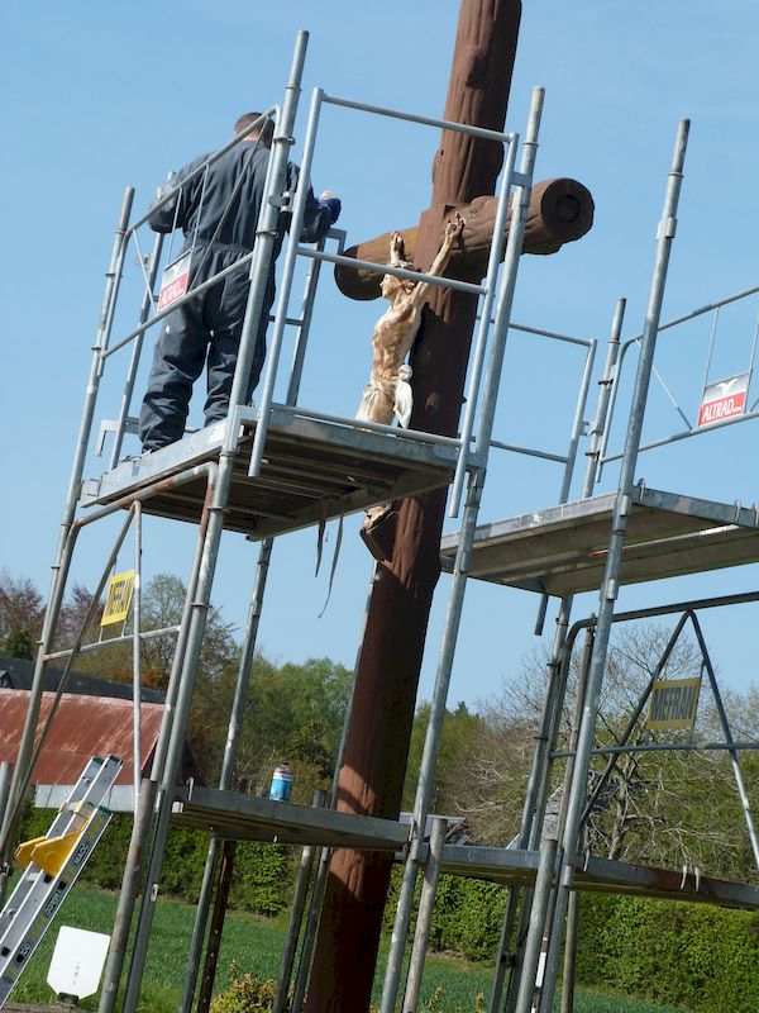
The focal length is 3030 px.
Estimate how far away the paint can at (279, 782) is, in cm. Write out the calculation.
Edges: (285, 764), (278, 801)
True span ≈ 18.1 cm
Apparent span = √((285 − 278)² + (801 − 764)²) = 38 px
Distance = focal length × true span ÷ apparent span = 3030 × 18.1 ÷ 38 = 1443.2 cm
